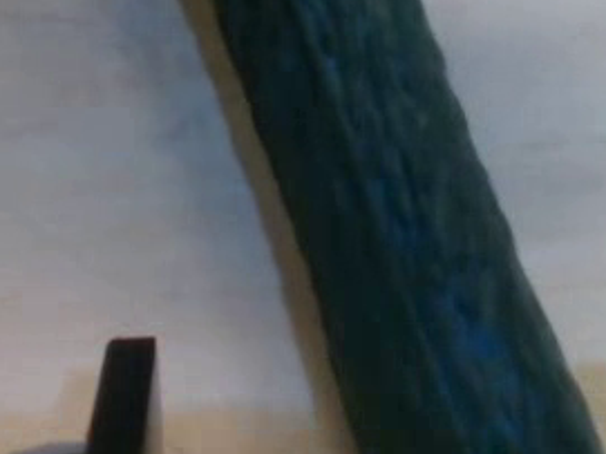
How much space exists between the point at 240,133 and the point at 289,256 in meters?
0.026

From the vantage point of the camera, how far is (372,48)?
229mm

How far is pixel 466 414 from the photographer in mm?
221

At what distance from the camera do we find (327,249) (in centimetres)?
23.7

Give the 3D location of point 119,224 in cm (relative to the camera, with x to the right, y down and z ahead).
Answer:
(-3.6, 0.0, 26.2)

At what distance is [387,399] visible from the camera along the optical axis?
0.230m

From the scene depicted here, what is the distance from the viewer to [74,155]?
26.4 centimetres

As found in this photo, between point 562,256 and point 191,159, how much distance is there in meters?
0.074

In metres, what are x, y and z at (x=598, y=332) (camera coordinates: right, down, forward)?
(0.055, 0.020, 0.263)

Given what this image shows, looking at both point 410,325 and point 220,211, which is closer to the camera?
point 410,325

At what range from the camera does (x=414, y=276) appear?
0.734 feet

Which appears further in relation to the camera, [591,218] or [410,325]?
[591,218]

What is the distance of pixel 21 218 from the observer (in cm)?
26.2

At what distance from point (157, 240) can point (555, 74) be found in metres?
0.085

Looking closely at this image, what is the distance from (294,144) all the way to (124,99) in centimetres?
4.4

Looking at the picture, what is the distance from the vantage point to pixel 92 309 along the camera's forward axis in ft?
0.853

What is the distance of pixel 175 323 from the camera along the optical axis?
0.854ft

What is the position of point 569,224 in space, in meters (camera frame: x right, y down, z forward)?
(0.051, -0.001, 0.266)

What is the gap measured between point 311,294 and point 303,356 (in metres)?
0.012

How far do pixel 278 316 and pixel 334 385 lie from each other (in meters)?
0.017

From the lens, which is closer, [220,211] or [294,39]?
[294,39]
